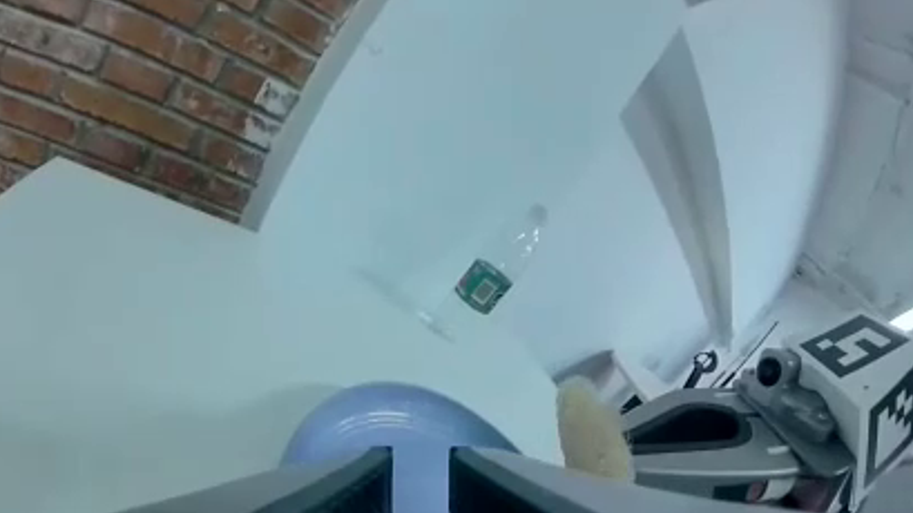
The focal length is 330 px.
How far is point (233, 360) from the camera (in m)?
0.238
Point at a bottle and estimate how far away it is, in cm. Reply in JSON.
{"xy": [489, 277], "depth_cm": 44.5}
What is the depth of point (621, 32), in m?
0.406
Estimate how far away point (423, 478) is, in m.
0.250
